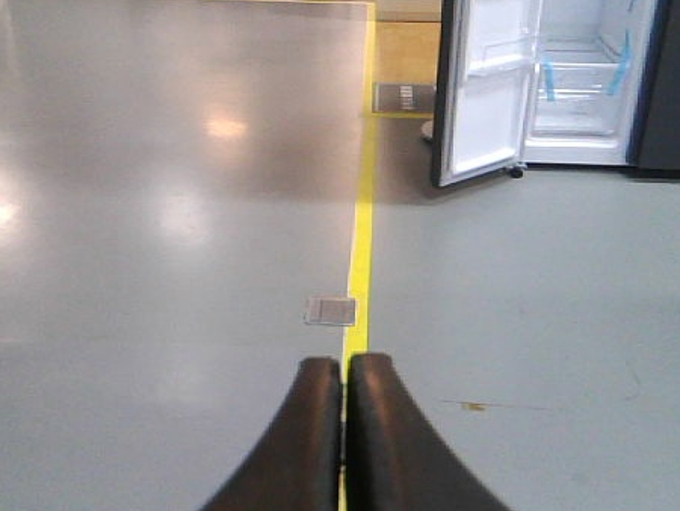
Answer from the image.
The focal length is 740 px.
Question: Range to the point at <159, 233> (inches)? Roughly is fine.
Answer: Roughly 85 inches from the viewpoint.

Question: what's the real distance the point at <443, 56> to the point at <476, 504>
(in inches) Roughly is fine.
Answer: roughly 86 inches

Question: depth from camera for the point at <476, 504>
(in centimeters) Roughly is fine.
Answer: Somewhere near 8 centimeters.

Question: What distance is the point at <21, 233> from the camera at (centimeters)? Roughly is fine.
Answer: About 215 centimeters.

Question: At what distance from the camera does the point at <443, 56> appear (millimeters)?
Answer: 2152 millimeters, roughly.

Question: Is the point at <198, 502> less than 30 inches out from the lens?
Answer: nope

